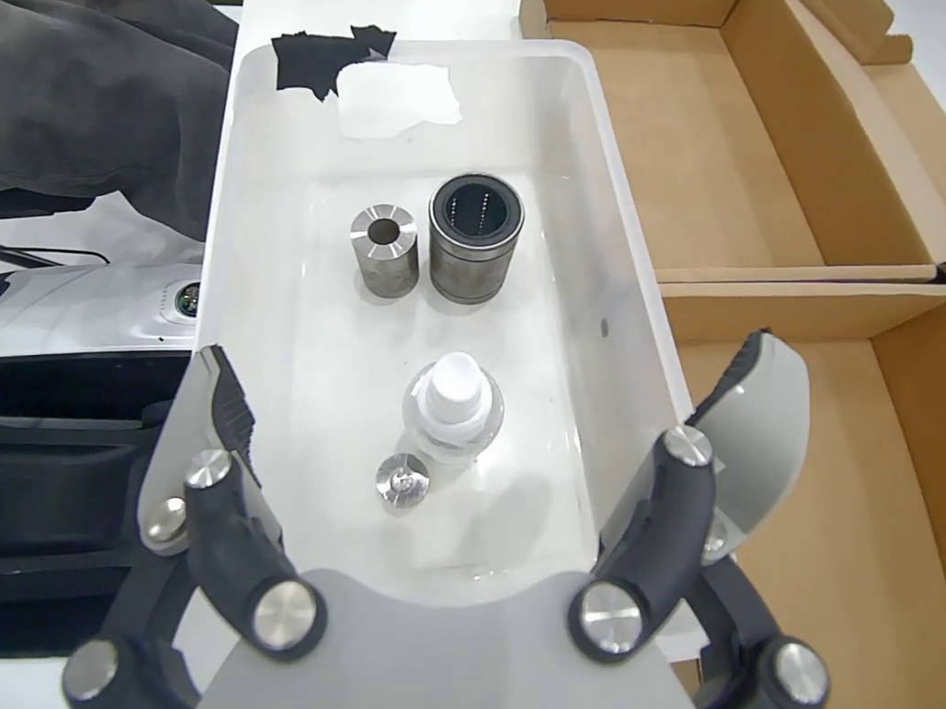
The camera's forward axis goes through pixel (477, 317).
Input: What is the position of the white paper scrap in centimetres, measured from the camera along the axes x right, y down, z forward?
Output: (-4.3, -13.6, 26.4)
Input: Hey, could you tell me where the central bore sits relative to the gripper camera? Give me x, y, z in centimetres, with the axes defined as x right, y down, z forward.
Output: (-5.0, -5.1, 25.6)
